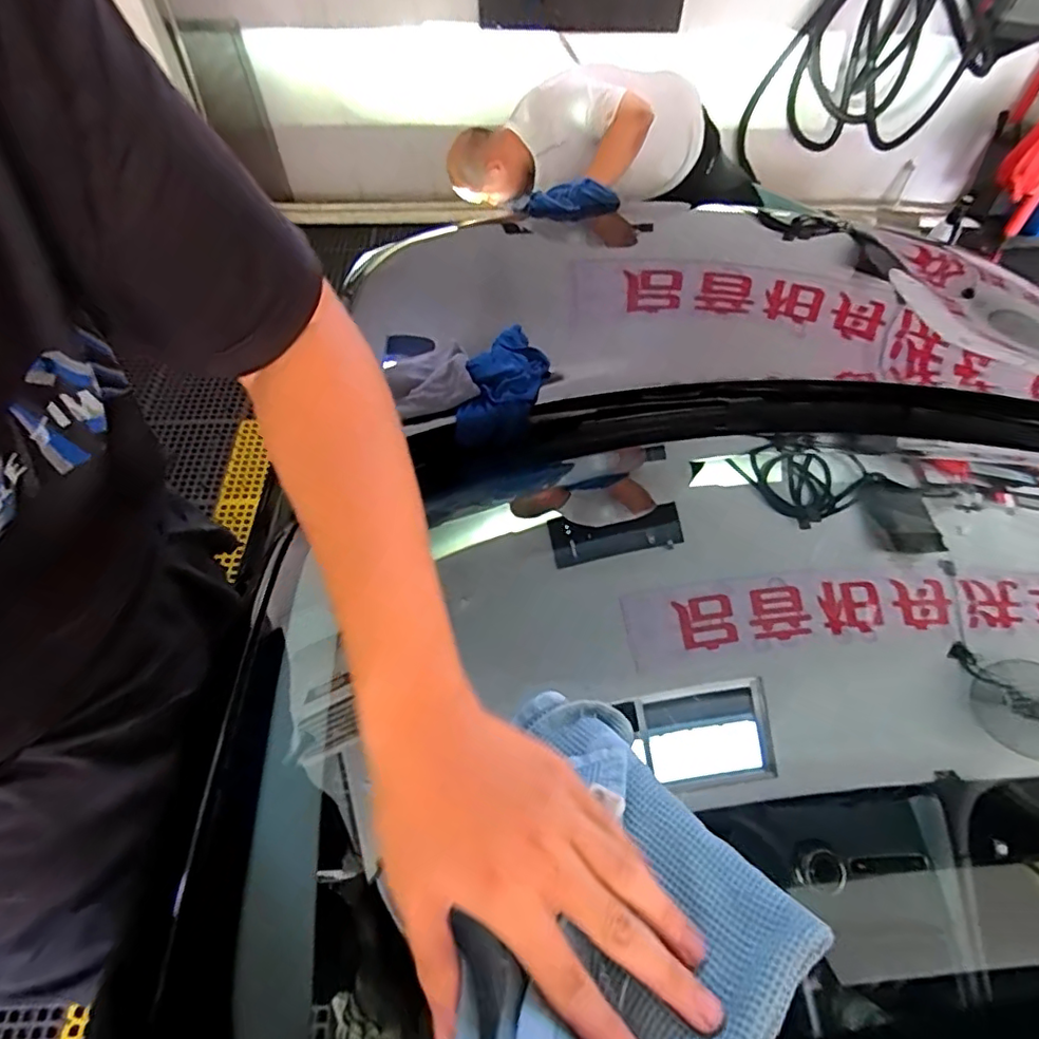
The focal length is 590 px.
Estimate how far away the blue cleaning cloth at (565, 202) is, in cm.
153.9
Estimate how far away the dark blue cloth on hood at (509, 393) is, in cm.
103.8
